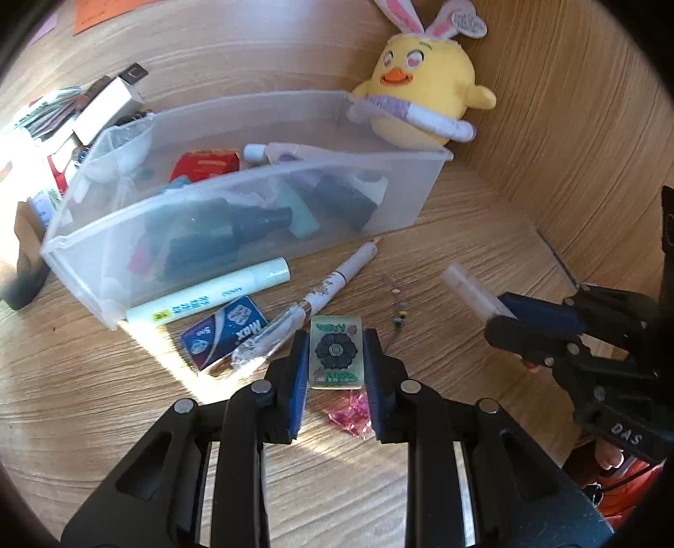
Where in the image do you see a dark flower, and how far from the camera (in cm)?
(336,352), 11.8 cm

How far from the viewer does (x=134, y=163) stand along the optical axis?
176 millimetres

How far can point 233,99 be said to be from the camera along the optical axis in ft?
0.61

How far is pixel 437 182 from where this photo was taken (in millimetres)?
280

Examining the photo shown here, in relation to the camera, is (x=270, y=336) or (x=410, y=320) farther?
(x=410, y=320)

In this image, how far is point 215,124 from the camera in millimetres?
196

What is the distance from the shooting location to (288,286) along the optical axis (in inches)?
6.35

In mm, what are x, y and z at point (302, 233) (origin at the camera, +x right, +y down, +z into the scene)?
(-22, -25, 158)

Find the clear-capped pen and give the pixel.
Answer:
(295, 316)

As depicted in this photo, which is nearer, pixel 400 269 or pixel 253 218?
pixel 253 218

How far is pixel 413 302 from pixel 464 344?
0.151ft

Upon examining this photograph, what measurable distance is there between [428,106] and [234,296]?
0.908ft

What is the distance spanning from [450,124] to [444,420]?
283mm

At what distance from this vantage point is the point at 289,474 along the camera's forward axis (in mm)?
95

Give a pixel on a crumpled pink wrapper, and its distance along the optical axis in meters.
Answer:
(352, 415), 0.118 meters

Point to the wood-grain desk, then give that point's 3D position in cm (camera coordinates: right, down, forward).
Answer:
[464,219], at (13.0, -5.6, 24.0)

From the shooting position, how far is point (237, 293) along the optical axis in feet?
0.46

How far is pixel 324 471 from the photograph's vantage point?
0.323 ft

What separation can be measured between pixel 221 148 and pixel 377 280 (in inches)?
7.83

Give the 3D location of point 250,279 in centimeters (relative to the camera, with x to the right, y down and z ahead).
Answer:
(-5.0, 0.3, 14.4)

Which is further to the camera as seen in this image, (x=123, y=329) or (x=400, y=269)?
(x=400, y=269)
